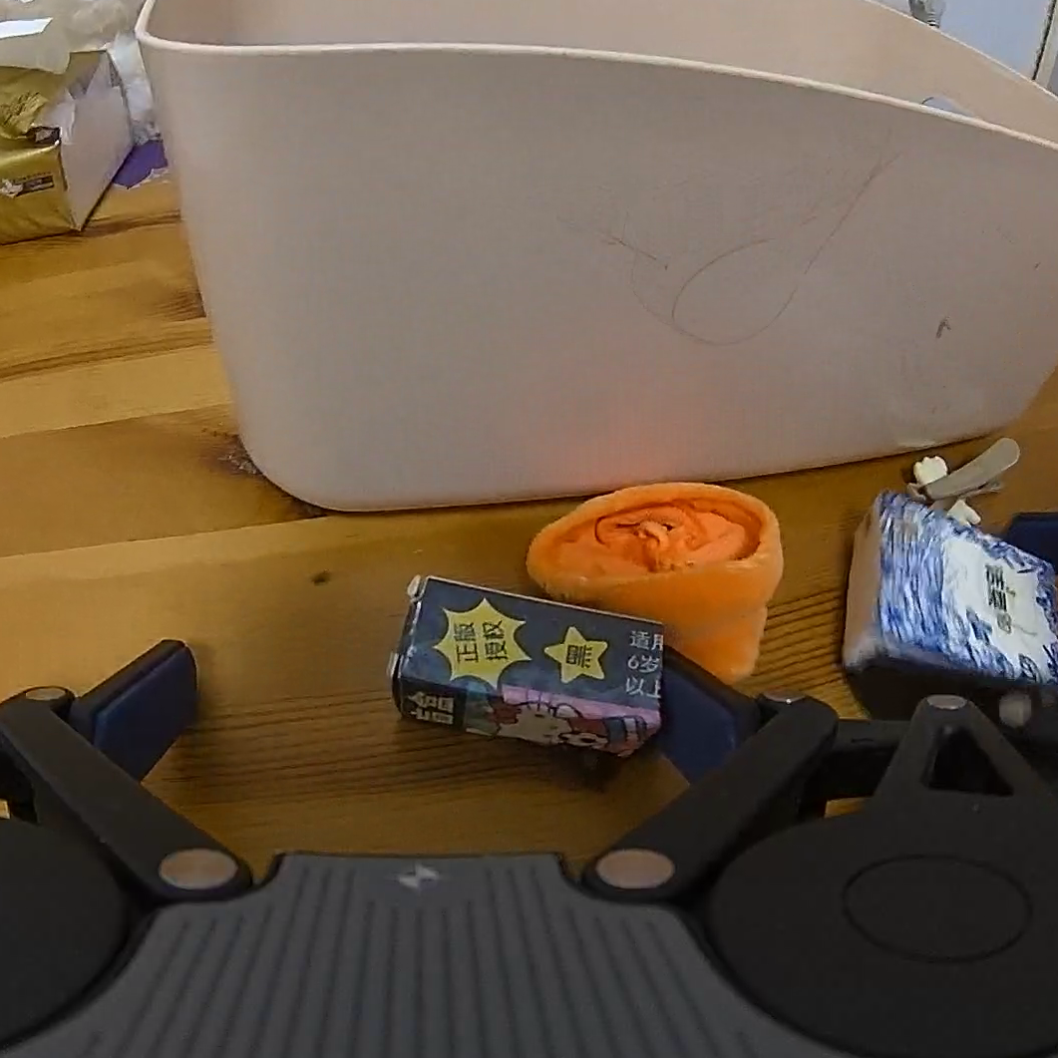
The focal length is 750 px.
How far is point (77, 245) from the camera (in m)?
0.288
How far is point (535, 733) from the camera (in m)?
0.136
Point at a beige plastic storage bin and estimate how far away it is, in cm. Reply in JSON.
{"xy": [529, 216], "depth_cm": 11.4}
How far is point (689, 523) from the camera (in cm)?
16.1
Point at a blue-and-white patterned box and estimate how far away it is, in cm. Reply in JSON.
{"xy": [945, 595], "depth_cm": 14.3}
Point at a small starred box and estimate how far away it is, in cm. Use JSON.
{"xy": [492, 662], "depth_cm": 13.4}
